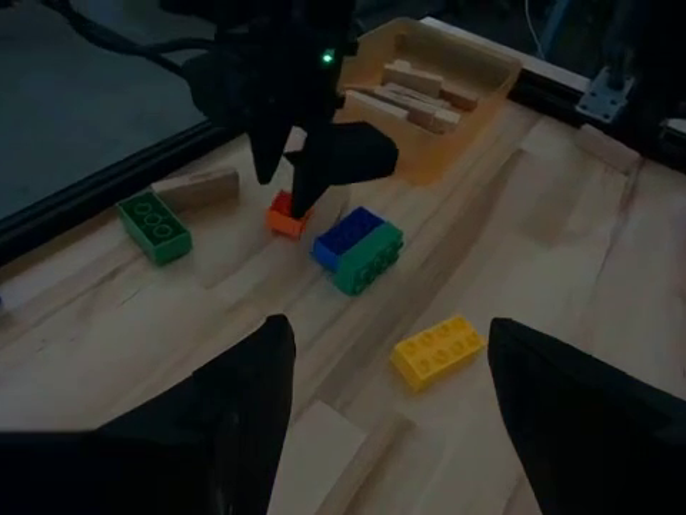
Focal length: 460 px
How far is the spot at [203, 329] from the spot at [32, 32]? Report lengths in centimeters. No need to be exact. 271
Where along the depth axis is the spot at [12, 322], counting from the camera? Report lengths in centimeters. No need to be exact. 32
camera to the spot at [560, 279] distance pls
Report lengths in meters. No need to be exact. 0.42
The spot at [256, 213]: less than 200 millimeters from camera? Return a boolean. false
